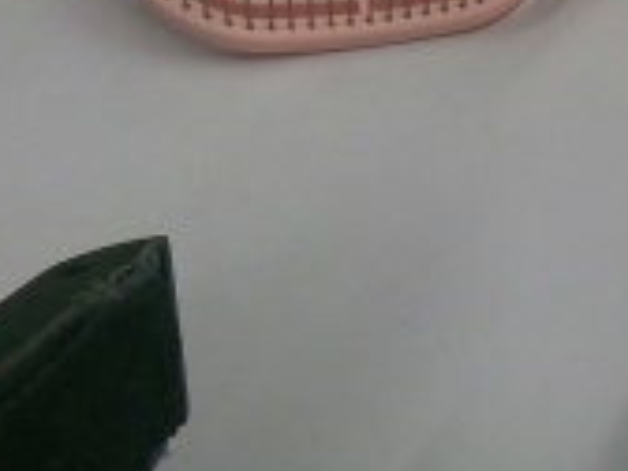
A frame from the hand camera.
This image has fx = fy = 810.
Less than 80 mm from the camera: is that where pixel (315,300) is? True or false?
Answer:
false
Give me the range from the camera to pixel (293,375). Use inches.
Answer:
6 in
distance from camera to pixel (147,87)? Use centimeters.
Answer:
21 cm
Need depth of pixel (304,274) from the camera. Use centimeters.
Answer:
17 cm
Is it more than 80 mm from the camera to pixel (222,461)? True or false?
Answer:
true
